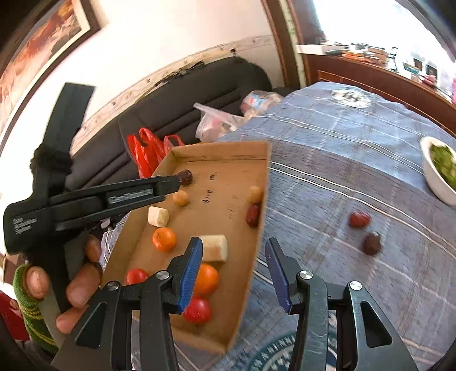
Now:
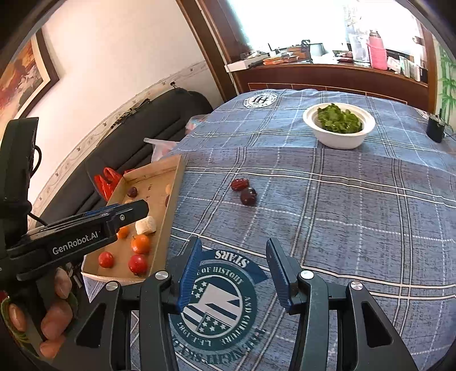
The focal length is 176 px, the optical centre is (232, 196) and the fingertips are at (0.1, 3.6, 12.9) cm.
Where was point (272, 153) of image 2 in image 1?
[389, 184]
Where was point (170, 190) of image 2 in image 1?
[262, 197]
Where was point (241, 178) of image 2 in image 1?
[360, 210]
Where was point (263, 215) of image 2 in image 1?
[382, 272]
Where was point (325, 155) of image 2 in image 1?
[433, 205]
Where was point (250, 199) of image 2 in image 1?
[376, 249]
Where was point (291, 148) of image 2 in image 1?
[406, 184]
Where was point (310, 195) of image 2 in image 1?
[422, 257]
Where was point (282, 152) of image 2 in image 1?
[399, 187]
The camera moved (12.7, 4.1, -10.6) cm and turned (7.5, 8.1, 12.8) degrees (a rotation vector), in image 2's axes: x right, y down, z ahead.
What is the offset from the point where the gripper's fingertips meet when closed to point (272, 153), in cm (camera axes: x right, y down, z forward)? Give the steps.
Same point in image 1: (389, 184)
Lens distortion: too large to triangulate
Depth ≈ 32.9 cm
Right of the camera ≈ 7.7 cm
Down from the camera ≈ -8.3 cm
From the fingertips = (right, down, depth) − fingertips = (7.7, -8.3, 32.9) − (0.1, 3.6, 12.9) = (7.6, -11.9, 20.0) cm
Would closing now pinch that exact spot? no
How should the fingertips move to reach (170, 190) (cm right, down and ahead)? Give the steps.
Same point in image 1: (262, 197)
Lens distortion: small
Corrected for the turn = (262, 197) rotated by (-7.5, -8.1, -12.8) degrees = (239, 216)
Disparity in x = 239 − 170 = 69 px
Pixels from centre = 239 − 232 = 7 px
Depth = (focal length × move right − pixels from centre × move ahead) ÷ disparity = (176 × 12.7 − 7 × (-10.6)) ÷ 69 = (2235.2 − (-74.2)) ÷ 69 = 2309.4 ÷ 69 = 33.5 cm
Right of the camera ≈ -12.3 cm
Down from the camera ≈ -1.3 cm
From the fingertips = (right, down, depth) − fingertips = (-12.3, -1.3, 33.5) − (0.1, 3.6, 12.9) = (-12.4, -4.9, 20.6) cm
Would closing now pinch that exact spot? no
